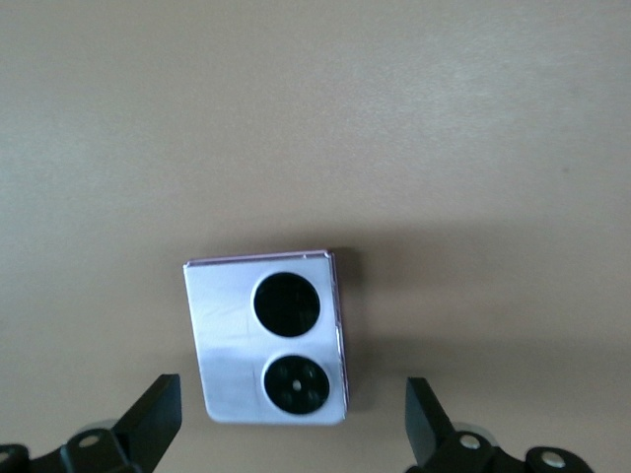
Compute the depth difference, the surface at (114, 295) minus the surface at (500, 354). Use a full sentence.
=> Along the optical axis, the surface at (114, 295) is offset behind the surface at (500, 354) by 36mm.
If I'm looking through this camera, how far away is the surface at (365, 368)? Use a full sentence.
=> The surface at (365, 368) appears at a camera distance of 193mm.
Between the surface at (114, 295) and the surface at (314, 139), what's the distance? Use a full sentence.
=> A string stretched from the surface at (114, 295) to the surface at (314, 139) would measure 142mm.
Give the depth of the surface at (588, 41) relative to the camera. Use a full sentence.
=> The distance from the camera to the surface at (588, 41) comes out to 154mm.
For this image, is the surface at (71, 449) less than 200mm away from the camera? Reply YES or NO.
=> YES
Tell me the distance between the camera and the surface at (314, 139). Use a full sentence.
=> The image puts the surface at (314, 139) at a depth of 181mm.
